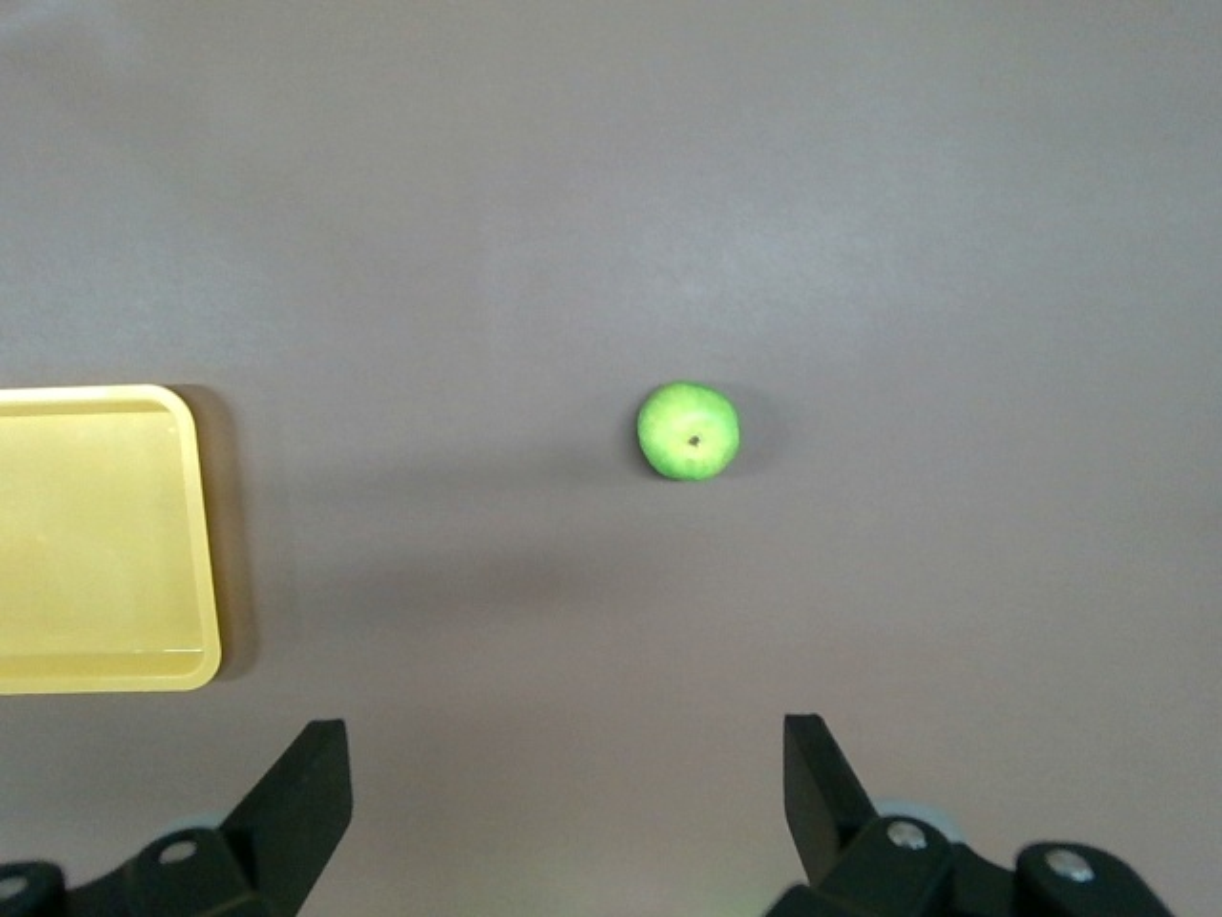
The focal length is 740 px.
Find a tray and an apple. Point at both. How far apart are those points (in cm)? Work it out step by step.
Tray: at (94, 545), depth ≈ 64.2 cm
Apple: at (690, 432), depth ≈ 54.7 cm
Offset across the image ≈ 52.1 cm
Depth offset = 64.2 − 54.7 = 9.5 cm
Distance = √(offset across the image² + depth offset²) = √(52.1² + 9.5²) = 53.0 cm
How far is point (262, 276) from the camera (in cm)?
60.6
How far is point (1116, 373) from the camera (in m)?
0.592
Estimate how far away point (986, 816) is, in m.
0.657
